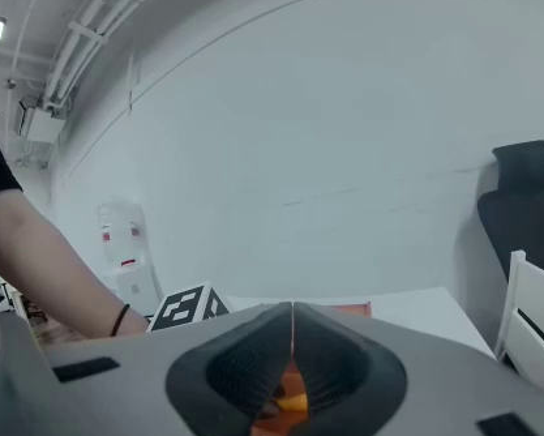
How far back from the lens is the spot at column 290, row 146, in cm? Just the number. 81.3
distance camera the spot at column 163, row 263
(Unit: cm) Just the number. 130.2
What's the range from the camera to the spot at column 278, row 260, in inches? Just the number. 35.5
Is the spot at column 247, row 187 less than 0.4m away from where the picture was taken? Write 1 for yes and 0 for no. 0
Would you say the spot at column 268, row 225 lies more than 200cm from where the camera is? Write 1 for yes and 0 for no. 0
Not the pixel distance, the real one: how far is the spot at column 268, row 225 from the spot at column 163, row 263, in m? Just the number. 0.881
